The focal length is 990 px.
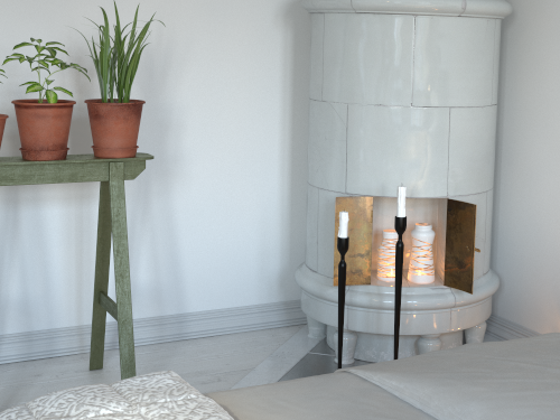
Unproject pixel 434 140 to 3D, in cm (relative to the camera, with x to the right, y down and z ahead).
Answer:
(53, -24, 338)

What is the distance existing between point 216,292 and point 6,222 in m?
0.85

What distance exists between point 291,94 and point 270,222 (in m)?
0.52

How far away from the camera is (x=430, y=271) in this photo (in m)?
3.50

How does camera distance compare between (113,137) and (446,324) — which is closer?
(113,137)

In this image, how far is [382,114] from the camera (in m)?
3.37

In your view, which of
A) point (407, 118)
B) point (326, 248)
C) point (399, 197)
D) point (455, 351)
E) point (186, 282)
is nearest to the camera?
point (455, 351)

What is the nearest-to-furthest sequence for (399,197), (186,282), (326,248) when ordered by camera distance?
(399,197)
(326,248)
(186,282)

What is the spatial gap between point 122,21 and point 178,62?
255 millimetres

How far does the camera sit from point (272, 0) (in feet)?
12.7

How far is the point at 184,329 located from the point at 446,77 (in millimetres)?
1422

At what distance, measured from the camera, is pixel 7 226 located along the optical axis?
362 centimetres

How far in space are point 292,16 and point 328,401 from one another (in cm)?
241

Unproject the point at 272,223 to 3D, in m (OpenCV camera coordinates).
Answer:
(-0.03, 0.05, 4.04)

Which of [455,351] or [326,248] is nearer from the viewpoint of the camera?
[455,351]

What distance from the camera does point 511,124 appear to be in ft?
12.4

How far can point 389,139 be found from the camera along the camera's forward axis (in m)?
3.38

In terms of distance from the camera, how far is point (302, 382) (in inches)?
75.0

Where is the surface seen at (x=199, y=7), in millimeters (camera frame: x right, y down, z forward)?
(-301, -765, 3761)

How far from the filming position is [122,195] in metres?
3.22

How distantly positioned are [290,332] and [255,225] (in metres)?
0.45

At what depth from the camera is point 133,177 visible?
3246 millimetres

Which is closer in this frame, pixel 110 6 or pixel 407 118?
pixel 407 118
